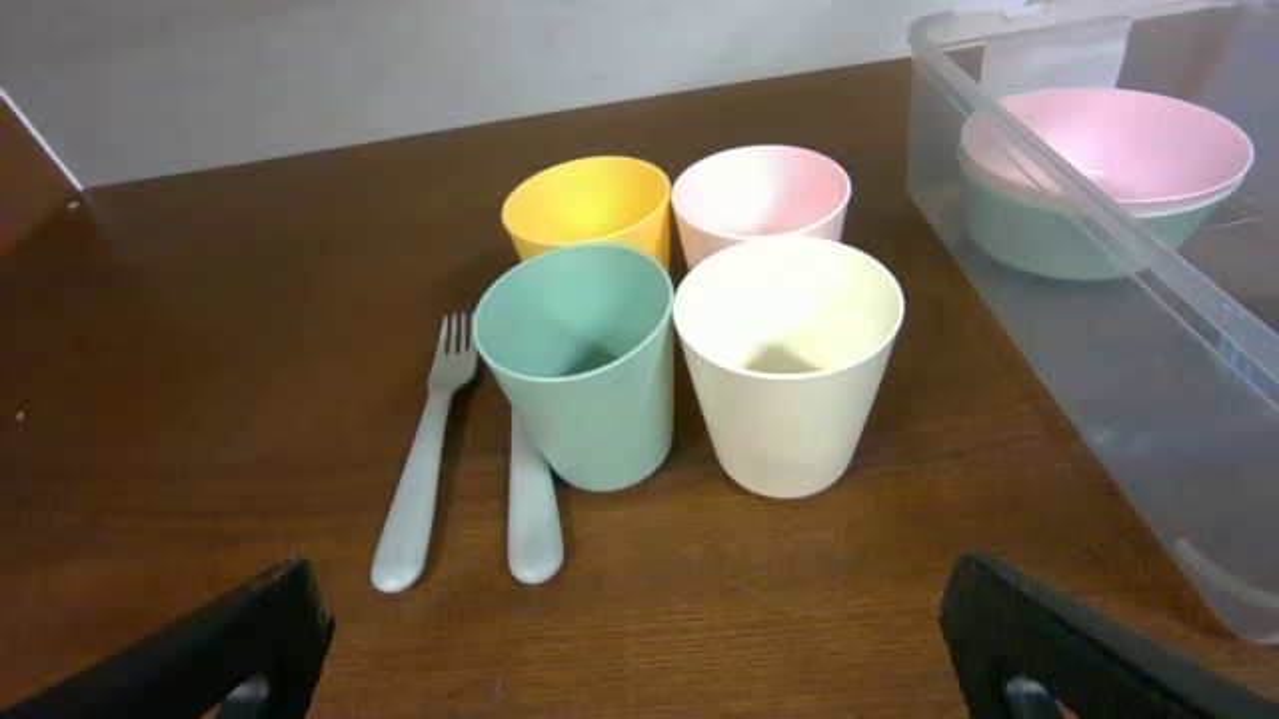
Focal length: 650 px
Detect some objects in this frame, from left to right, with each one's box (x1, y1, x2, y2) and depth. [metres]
gray fork: [372, 314, 476, 593], 0.264 m
green cup: [474, 244, 673, 491], 0.294 m
yellow cup: [502, 156, 671, 270], 0.330 m
pink cup: [671, 146, 851, 270], 0.316 m
white cup: [673, 238, 905, 497], 0.277 m
clear plastic bin: [907, 0, 1279, 643], 0.206 m
green bowl: [959, 158, 1225, 282], 0.264 m
pink bowl: [961, 88, 1253, 216], 0.341 m

